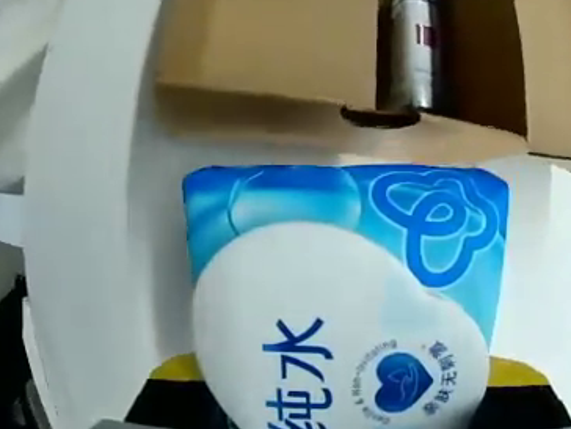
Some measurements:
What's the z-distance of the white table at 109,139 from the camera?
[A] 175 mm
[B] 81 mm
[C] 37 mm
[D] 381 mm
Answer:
A
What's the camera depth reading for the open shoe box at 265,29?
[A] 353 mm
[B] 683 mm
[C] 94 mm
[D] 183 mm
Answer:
D
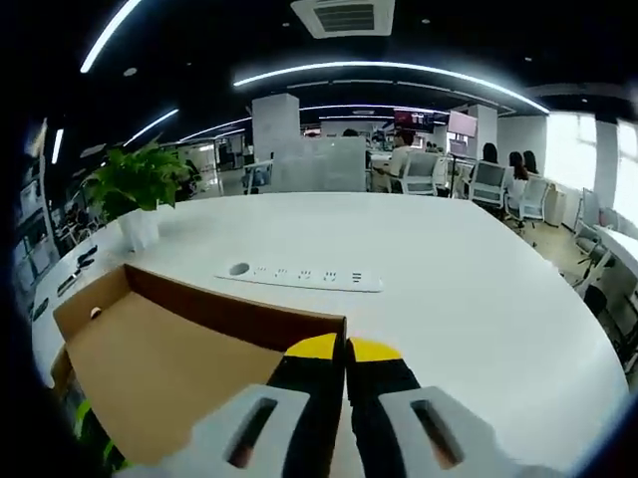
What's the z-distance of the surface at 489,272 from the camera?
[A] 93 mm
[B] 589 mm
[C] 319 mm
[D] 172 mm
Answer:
C
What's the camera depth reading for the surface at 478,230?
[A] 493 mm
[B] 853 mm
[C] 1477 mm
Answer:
A
